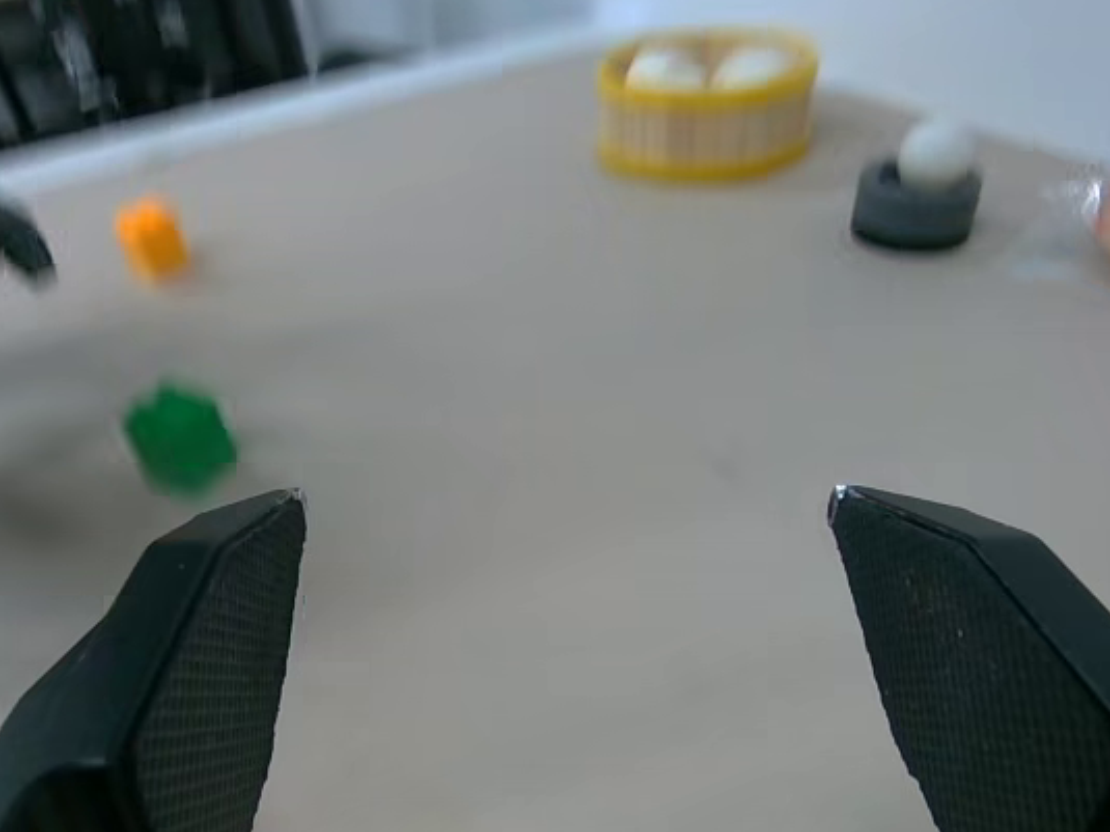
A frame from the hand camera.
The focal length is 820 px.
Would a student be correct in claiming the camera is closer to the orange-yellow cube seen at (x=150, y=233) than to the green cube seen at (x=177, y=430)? no
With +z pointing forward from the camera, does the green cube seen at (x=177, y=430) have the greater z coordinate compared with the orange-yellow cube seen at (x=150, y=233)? no
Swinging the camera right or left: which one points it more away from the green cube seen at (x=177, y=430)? right
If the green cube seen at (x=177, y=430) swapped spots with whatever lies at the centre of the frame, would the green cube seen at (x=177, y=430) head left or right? right
